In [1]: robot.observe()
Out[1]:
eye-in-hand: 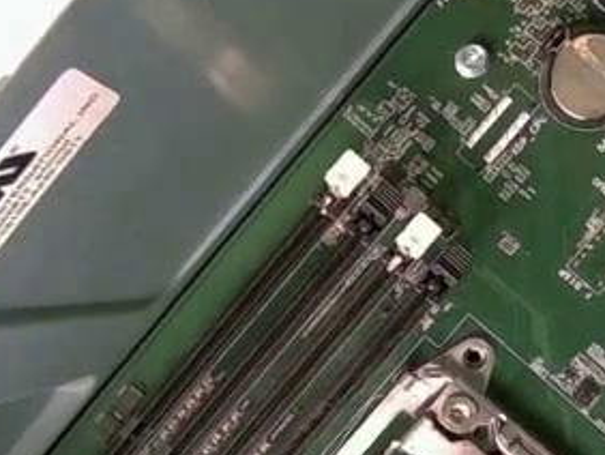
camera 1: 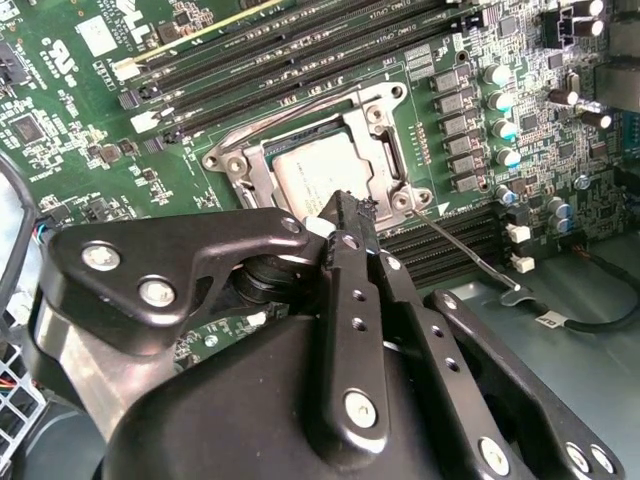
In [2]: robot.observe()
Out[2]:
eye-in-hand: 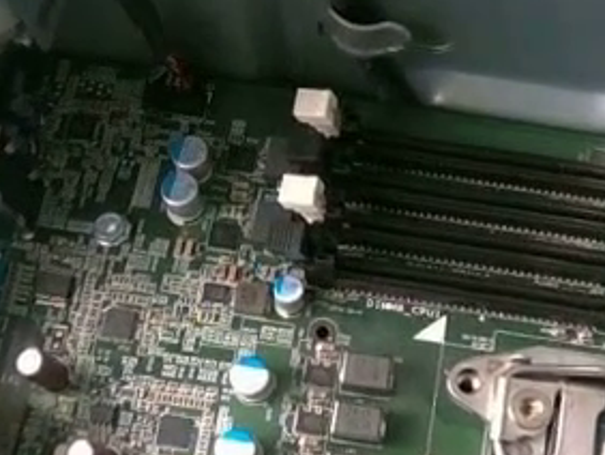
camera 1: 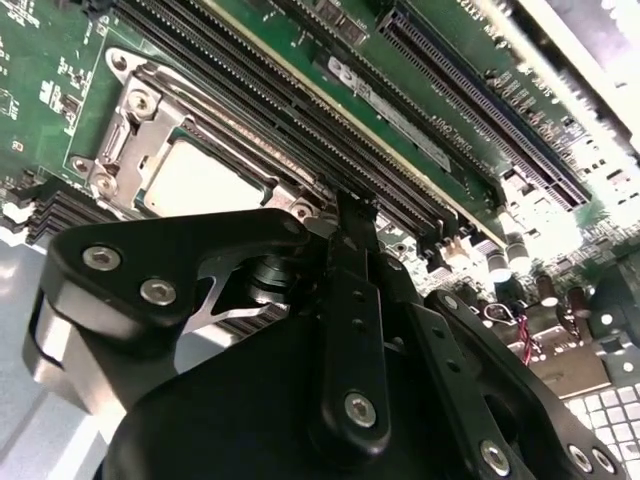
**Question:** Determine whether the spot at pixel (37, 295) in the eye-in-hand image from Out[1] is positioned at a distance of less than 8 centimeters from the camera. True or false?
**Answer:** False

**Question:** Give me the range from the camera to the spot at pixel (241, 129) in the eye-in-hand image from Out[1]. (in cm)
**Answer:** 16.3 centimeters

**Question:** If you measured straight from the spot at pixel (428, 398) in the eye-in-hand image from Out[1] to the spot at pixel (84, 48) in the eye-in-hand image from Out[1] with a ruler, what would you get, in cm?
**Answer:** 13.2 centimeters

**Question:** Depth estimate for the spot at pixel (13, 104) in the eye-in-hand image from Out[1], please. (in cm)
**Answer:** 8.7 centimeters

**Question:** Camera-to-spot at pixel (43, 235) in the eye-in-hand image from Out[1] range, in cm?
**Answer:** 11.7 centimeters

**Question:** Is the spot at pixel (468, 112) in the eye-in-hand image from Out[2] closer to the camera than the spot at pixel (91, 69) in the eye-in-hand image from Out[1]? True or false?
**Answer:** False

